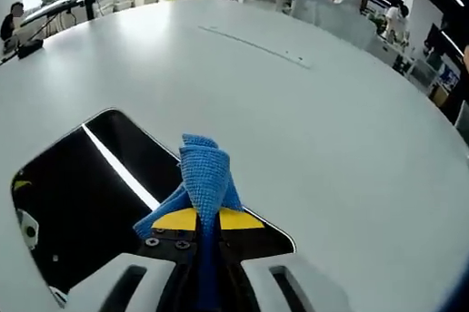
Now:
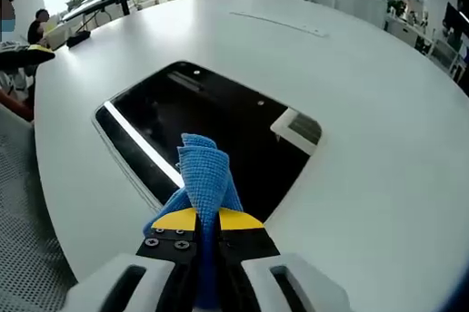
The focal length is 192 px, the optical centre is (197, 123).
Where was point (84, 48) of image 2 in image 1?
[34, 62]
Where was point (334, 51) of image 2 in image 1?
[323, 92]
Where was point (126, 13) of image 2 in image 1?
[90, 17]
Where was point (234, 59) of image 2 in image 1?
[188, 110]
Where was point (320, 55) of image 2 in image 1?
[307, 102]
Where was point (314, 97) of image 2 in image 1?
[296, 186]
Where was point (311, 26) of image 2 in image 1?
[295, 52]
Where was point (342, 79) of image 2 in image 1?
[334, 144]
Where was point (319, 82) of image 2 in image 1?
[305, 154]
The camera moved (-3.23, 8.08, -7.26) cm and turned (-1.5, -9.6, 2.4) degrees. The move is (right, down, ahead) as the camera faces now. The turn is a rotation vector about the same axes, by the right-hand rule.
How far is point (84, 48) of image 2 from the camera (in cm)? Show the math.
In image 1: (34, 62)
Lens distortion: too large to triangulate
Depth ≈ 47.0 cm
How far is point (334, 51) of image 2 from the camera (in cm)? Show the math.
In image 1: (323, 92)
Lens distortion: too large to triangulate
Depth ≈ 29.8 cm
